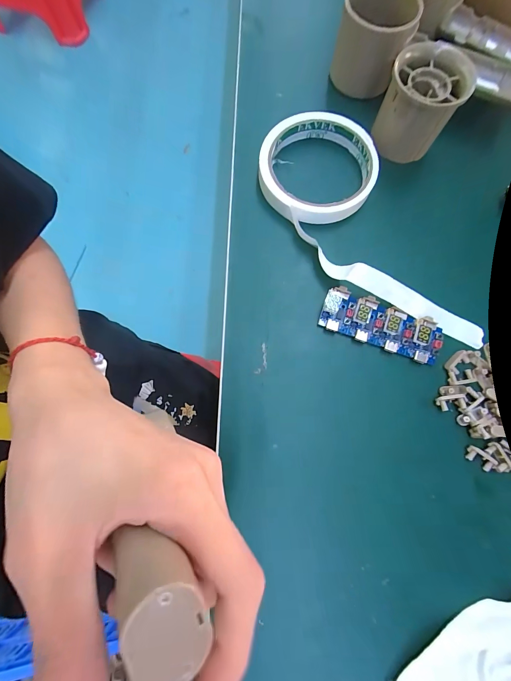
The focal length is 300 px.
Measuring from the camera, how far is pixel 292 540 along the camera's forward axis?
196 millimetres

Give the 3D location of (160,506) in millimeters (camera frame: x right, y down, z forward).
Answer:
(-34, 60, 110)

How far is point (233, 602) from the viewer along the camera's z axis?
105 millimetres

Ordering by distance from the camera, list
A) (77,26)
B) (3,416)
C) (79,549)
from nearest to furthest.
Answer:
(79,549) → (3,416) → (77,26)

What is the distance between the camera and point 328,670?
17.5 cm

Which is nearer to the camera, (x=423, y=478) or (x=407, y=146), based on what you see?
(x=423, y=478)

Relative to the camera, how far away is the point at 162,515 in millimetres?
110

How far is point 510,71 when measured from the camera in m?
0.24

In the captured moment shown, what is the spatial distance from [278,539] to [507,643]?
13.8 centimetres

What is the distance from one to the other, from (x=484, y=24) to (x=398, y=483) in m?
0.38

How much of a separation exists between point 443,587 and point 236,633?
152mm

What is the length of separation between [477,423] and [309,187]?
23.0 cm

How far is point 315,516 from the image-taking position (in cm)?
20.1

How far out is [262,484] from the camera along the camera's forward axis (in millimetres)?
208

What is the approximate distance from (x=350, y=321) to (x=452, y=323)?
7.5cm

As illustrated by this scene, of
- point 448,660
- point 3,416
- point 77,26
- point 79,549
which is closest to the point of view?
point 79,549

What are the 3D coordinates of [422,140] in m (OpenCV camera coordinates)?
(0.132, -0.158, 0.240)

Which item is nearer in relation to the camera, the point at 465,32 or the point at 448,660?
the point at 448,660

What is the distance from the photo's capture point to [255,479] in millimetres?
209

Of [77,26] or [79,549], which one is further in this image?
[77,26]

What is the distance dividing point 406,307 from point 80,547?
0.735 feet

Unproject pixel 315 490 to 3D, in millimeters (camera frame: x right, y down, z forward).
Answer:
(40, 102, 206)

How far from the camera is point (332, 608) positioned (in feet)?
0.60
